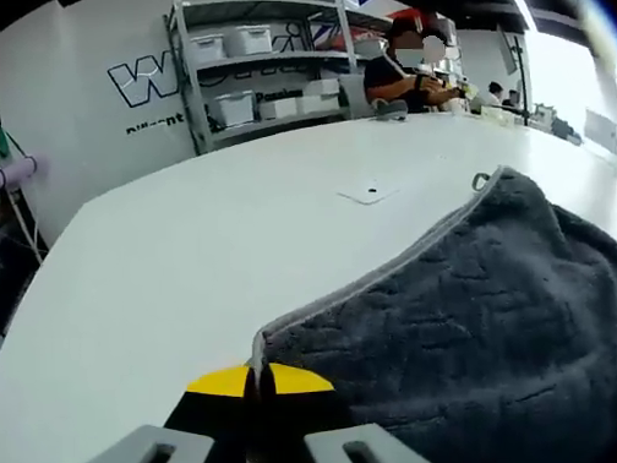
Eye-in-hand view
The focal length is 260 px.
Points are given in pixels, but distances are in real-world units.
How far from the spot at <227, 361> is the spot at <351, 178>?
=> around 31.0 cm
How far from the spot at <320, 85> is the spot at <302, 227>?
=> around 257.4 cm
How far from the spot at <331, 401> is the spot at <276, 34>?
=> around 349.7 cm
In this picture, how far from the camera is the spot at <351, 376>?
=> around 10.3 cm
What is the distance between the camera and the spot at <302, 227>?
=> around 26.3 cm
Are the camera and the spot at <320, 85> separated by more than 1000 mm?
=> yep
